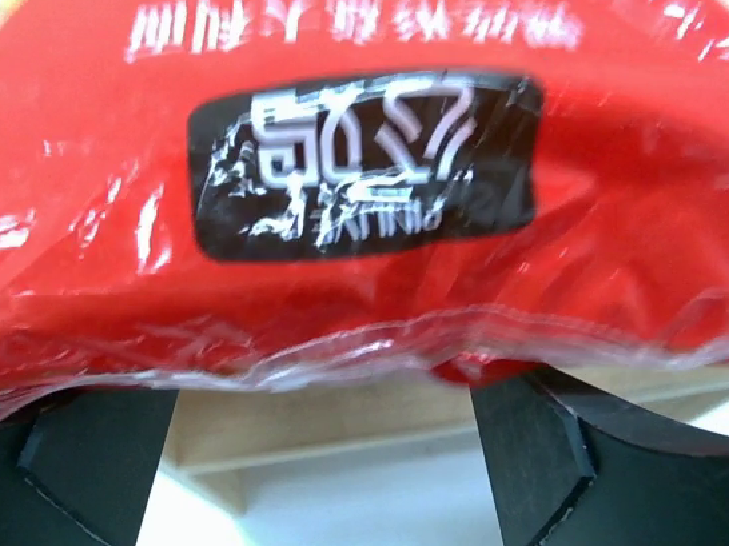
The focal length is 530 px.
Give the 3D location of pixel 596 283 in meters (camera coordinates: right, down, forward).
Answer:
(0.033, 0.002, 0.076)

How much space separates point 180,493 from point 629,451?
510 mm

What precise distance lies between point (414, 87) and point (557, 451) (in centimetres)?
6.2

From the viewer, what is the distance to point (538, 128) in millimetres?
66

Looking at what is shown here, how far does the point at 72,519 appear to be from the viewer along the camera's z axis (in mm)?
88

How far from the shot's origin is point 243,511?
1.573 ft

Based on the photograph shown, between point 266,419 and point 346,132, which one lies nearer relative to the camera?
point 346,132

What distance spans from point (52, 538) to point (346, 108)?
82 mm

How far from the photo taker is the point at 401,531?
1.559 feet

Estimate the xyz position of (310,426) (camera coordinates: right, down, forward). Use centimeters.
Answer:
(-3.2, 9.2, 31.2)

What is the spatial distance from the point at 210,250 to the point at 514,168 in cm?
3.9

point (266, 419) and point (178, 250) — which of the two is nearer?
point (178, 250)

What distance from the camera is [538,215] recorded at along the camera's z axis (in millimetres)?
69

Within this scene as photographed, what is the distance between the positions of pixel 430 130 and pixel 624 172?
2.8 cm

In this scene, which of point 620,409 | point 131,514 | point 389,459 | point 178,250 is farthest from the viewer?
point 389,459

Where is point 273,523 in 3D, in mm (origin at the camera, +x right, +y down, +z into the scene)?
(-85, 232, 477)

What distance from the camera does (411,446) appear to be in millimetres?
516

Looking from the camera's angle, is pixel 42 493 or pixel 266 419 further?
pixel 266 419

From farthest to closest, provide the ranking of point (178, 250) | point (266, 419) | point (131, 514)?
point (266, 419), point (131, 514), point (178, 250)

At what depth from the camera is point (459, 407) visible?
31.9cm

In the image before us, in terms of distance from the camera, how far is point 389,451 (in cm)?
51.4

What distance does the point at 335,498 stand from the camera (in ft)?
1.608

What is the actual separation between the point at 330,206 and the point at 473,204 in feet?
0.060
